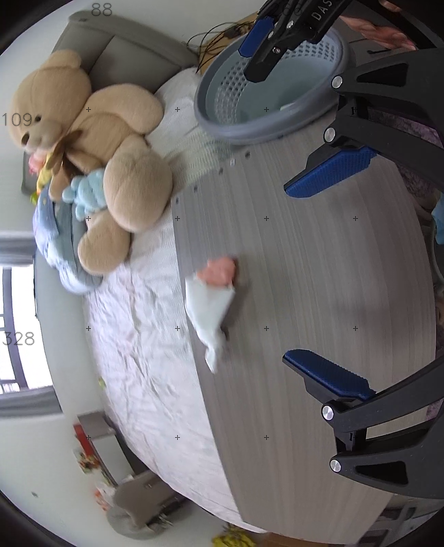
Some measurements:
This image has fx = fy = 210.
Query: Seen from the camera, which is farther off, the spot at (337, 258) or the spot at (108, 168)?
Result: the spot at (108, 168)
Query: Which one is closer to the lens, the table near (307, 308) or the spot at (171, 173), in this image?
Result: the table near (307, 308)
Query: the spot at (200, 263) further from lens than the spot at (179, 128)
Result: no
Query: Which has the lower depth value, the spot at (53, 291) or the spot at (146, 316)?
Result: the spot at (146, 316)
